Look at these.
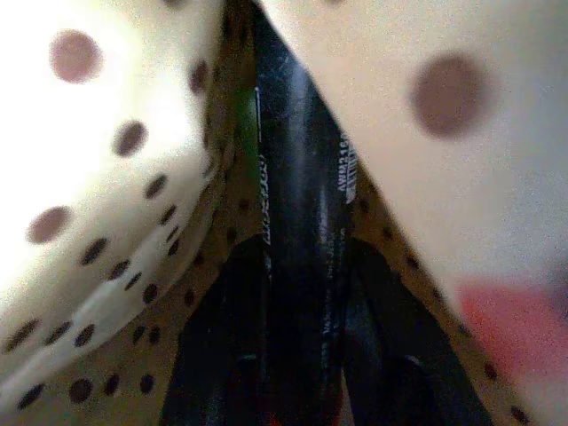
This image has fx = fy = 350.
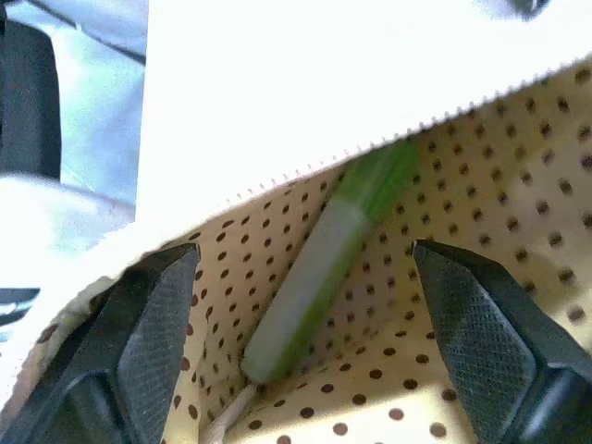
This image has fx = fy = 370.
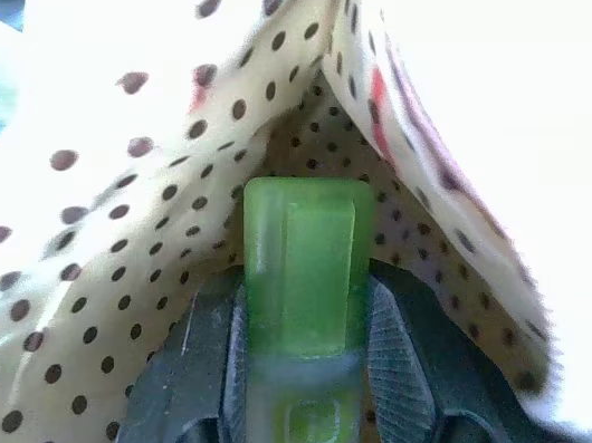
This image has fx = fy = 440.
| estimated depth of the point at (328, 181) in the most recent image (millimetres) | 83 |
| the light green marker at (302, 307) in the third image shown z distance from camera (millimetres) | 85 |
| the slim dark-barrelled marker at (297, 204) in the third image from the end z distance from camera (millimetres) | 67 |
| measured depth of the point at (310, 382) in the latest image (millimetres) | 89 |
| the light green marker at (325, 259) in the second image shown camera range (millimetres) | 164 |
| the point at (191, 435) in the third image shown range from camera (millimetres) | 56 |
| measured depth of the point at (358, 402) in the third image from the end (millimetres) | 69 |
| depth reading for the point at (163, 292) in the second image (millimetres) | 71 |
